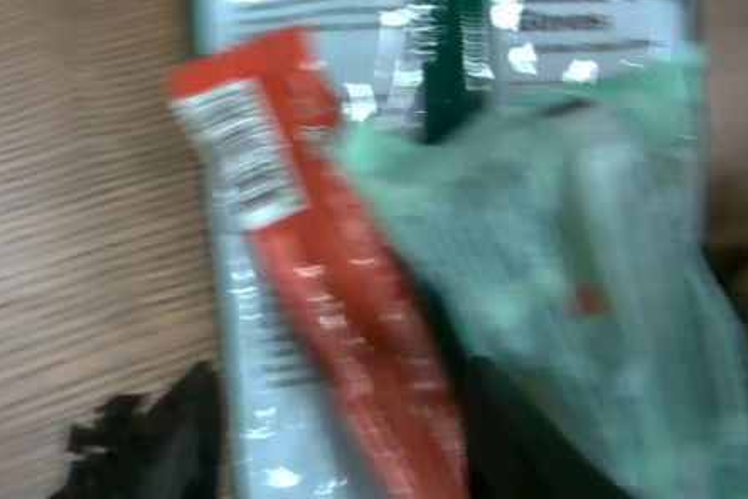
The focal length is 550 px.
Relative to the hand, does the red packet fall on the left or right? left
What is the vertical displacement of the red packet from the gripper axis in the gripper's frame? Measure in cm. 3.8 up
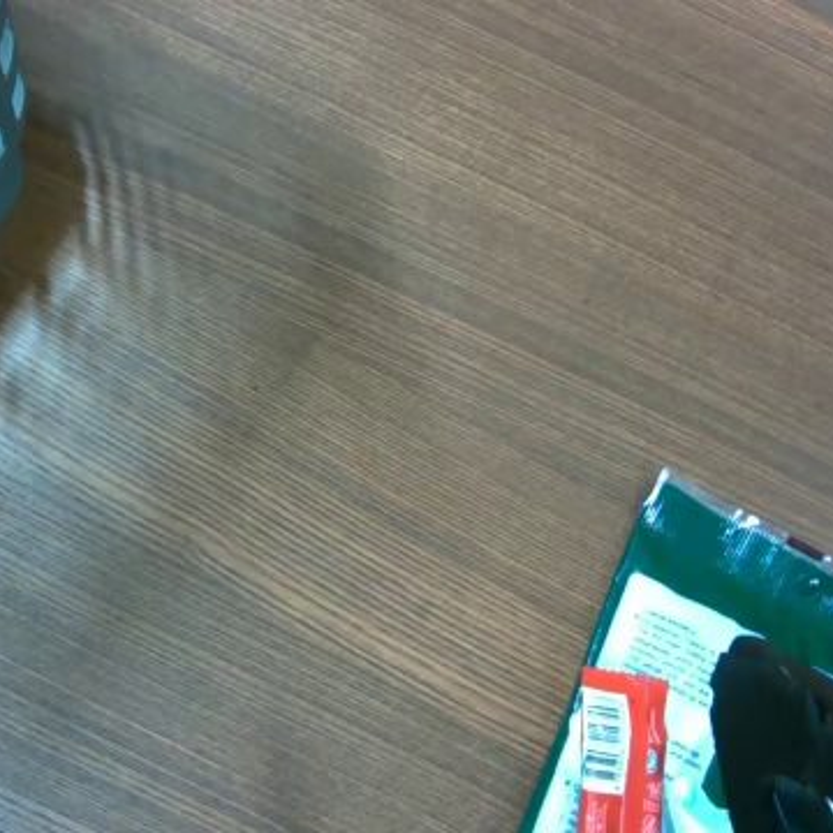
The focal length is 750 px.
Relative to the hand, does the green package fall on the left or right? right
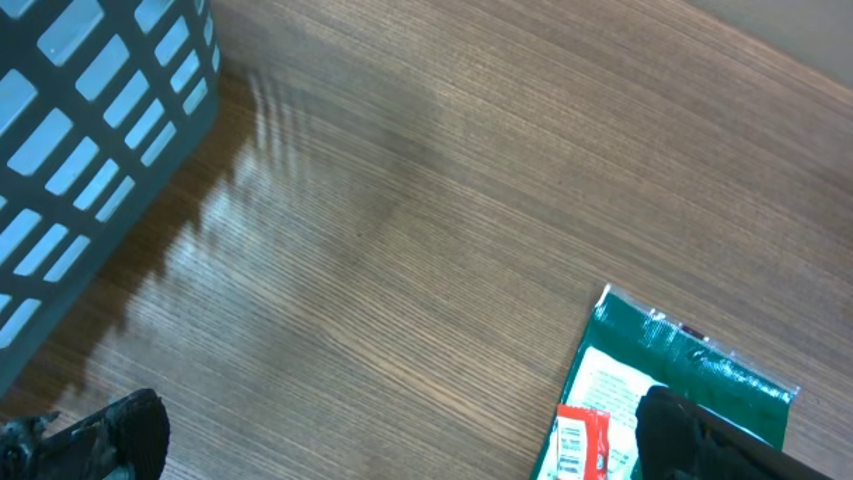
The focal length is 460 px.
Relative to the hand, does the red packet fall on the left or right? right
